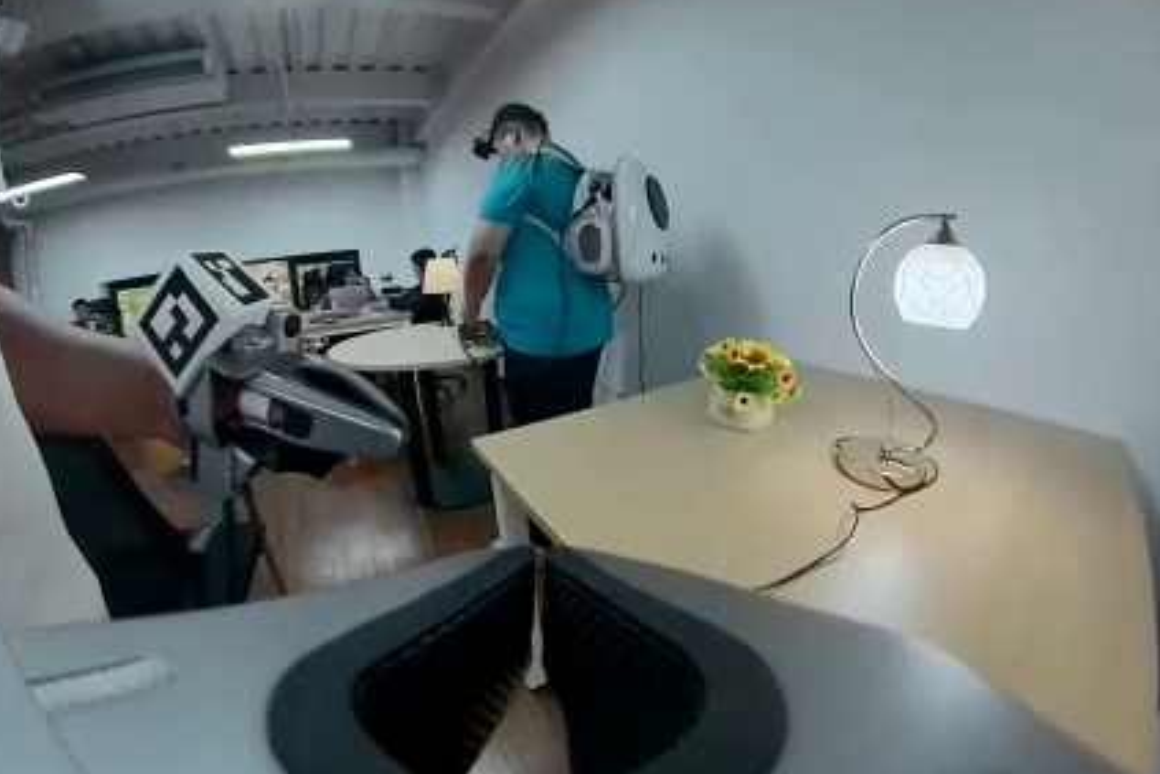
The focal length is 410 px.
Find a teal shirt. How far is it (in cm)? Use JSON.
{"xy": [555, 314], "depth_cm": 123.0}
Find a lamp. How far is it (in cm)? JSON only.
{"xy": [939, 289], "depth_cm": 41.5}
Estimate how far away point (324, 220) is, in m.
4.383
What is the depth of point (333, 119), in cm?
409.3
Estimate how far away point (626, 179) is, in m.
1.123
